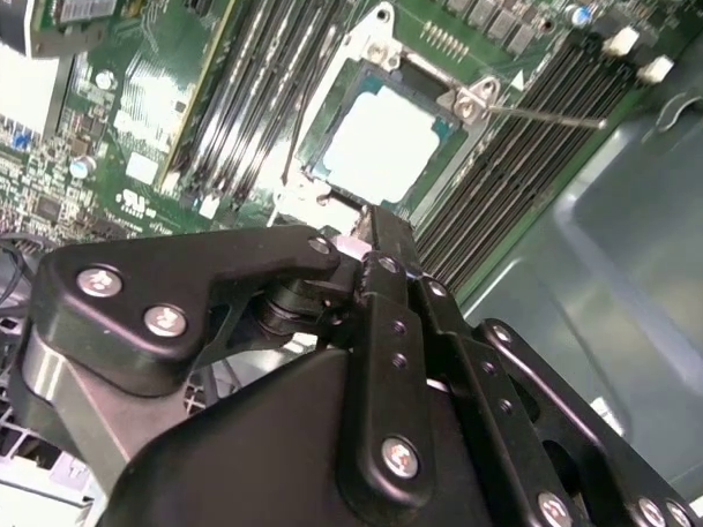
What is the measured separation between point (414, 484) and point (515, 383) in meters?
0.057

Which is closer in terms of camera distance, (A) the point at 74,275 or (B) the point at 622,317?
(A) the point at 74,275

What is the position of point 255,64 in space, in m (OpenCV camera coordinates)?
(-0.042, -0.087, 0.197)

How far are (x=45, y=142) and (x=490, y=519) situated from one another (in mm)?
244

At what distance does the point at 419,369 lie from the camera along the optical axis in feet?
0.273

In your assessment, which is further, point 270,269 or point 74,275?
point 270,269

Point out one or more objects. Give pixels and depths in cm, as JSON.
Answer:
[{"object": "cpu", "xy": [388, 147], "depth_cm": 21.0}]

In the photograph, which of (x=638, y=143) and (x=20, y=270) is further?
(x=20, y=270)

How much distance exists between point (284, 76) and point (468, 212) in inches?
4.36

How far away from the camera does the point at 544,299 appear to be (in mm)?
211

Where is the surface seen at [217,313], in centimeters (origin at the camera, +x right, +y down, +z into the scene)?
(-2.8, 1.0, 9.6)

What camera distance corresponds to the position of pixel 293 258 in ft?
0.334

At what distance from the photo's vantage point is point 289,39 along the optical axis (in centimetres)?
19.2

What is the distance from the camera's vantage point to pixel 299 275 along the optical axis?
0.103 m

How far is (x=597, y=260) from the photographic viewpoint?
19.4cm

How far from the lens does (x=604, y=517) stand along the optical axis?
0.084 meters

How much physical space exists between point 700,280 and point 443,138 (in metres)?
0.114

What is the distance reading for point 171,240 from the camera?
0.281ft
